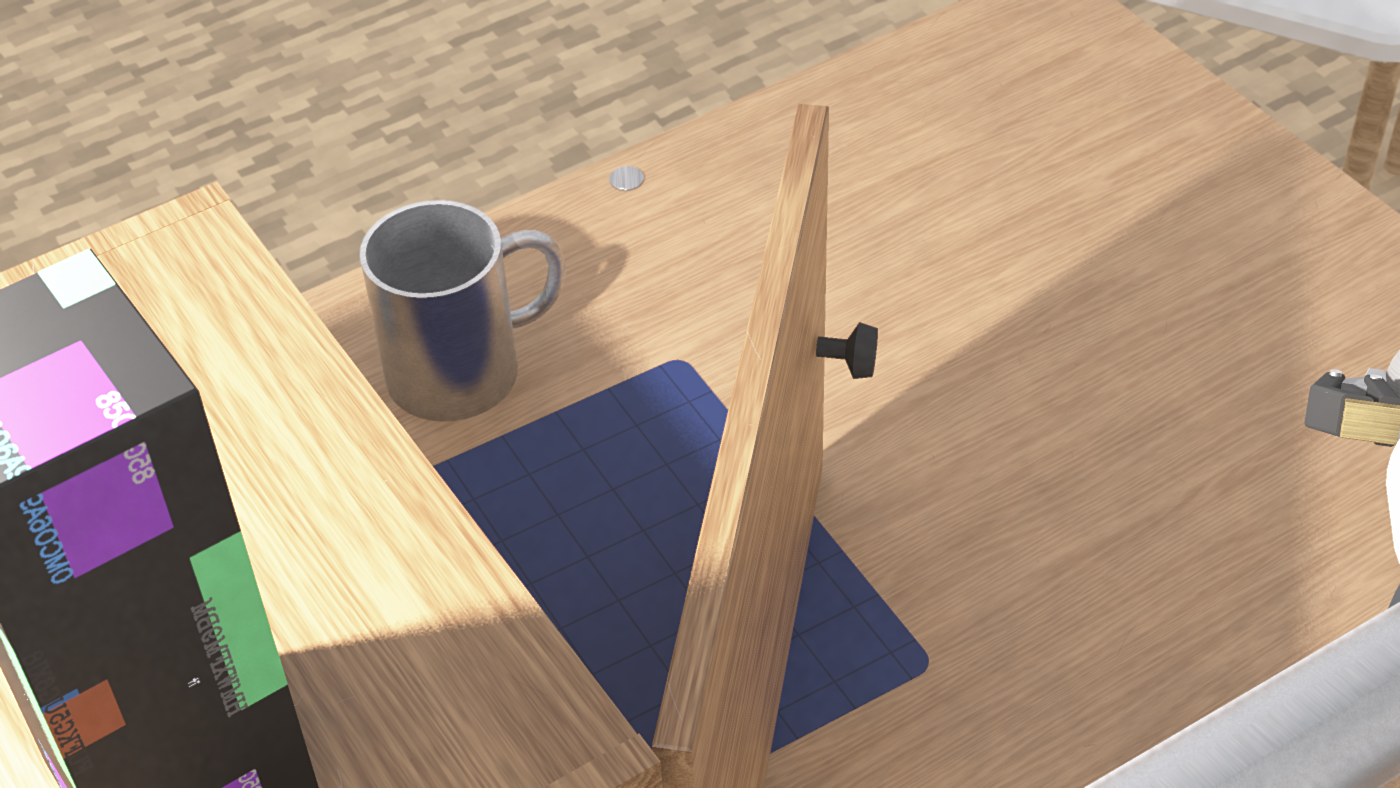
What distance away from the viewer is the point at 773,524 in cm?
90.8

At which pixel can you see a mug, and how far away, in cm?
[459, 326], 111.8 cm

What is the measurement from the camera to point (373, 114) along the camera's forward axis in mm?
2487

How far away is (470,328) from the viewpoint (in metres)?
1.12

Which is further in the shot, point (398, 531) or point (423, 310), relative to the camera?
point (423, 310)

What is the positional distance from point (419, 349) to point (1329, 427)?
19.93 inches

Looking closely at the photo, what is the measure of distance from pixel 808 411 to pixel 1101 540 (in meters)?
0.19

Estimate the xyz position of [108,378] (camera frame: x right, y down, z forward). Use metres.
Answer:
(-0.158, -0.004, 0.566)

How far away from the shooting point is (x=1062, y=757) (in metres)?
1.01

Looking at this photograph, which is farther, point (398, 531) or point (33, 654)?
point (398, 531)

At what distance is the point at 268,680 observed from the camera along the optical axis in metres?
0.66

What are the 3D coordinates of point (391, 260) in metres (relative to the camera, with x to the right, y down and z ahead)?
(-0.169, -0.073, 1.159)

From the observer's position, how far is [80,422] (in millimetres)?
555

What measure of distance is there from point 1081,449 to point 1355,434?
0.35 meters

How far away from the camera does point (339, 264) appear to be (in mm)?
2315

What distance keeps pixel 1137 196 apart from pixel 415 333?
1.482ft

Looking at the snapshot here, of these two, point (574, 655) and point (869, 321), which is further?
point (869, 321)

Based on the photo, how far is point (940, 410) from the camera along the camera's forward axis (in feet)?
3.81
